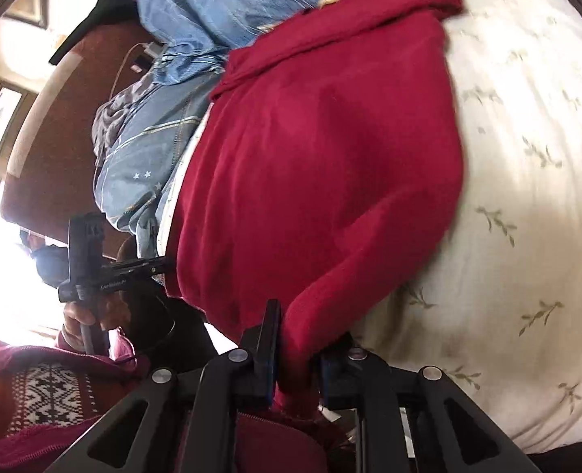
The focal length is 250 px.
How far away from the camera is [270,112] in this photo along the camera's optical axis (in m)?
0.206

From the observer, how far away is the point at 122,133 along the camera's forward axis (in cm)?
49.1

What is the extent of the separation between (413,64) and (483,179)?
0.296 feet

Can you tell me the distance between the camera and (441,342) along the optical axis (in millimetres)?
95

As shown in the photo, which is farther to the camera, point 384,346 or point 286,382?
point 384,346

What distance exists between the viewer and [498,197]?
0.085 metres

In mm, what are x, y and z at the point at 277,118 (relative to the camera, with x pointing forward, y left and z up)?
(194, 11, 100)

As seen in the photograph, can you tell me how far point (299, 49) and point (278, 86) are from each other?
0.211 ft

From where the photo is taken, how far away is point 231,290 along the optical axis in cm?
18.3

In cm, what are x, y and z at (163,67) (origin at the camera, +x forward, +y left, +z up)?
(49.2, 34.2, 45.6)

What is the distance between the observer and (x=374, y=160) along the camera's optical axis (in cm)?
11.9

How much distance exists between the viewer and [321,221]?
133mm

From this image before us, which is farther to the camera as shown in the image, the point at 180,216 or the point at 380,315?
the point at 180,216

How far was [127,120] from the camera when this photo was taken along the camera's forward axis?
49.9cm

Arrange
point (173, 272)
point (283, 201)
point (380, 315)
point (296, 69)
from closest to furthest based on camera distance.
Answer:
point (380, 315) < point (283, 201) < point (296, 69) < point (173, 272)

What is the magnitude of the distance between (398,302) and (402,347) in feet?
0.076

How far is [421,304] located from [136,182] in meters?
0.513

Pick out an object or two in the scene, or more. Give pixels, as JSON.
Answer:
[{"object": "brown headboard", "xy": [62, 126]}]
